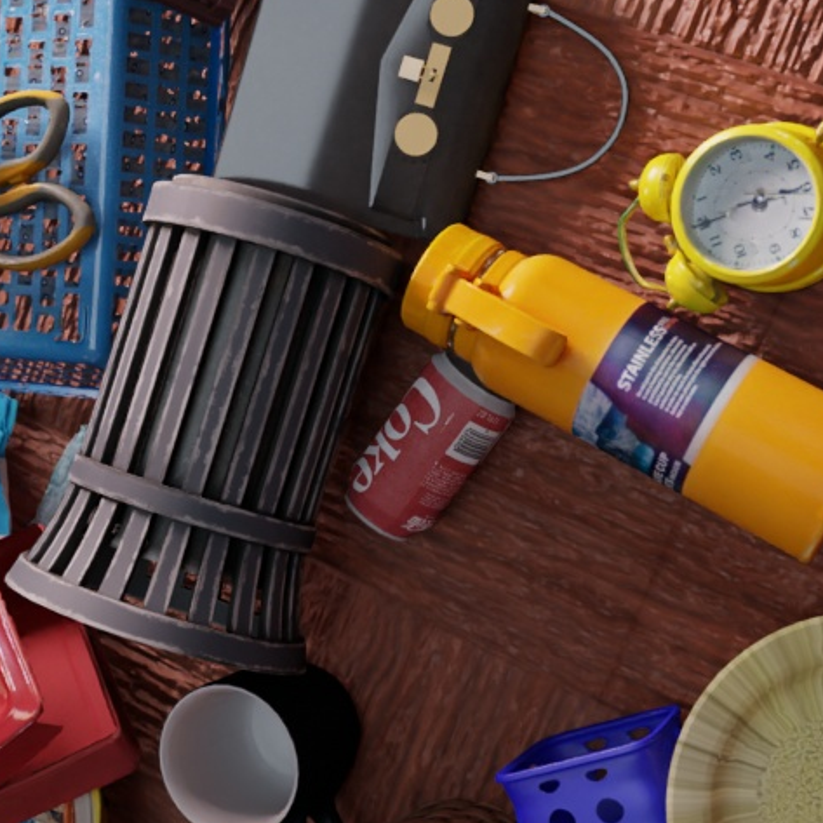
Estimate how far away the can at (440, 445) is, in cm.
85.5
